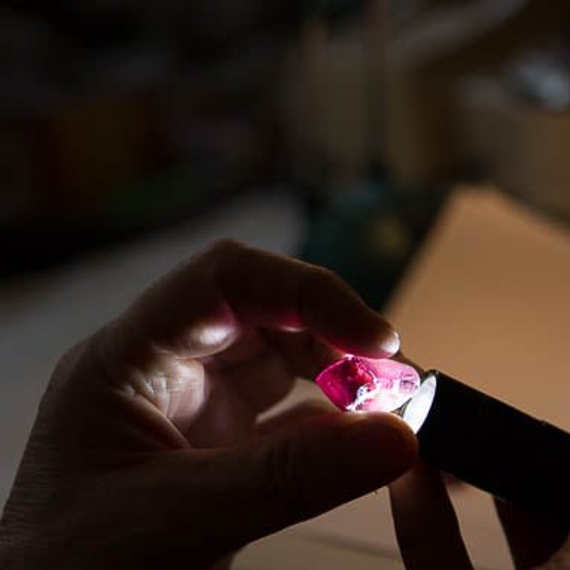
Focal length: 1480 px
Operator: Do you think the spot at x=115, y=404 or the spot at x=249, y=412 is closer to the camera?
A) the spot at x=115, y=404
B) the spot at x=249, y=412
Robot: A
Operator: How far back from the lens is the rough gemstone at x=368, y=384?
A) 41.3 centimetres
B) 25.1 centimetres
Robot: A
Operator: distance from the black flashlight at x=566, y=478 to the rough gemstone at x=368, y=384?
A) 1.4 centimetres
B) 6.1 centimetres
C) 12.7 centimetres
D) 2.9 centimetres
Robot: B
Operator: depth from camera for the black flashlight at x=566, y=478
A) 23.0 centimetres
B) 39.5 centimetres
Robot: B
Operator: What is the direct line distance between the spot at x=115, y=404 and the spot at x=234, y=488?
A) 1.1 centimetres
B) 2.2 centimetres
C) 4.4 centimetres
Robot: C
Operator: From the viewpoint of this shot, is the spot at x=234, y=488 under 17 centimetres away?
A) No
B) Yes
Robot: A
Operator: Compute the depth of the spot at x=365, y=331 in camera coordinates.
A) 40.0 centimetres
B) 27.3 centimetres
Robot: A
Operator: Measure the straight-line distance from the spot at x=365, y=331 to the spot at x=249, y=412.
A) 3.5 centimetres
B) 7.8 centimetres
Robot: B
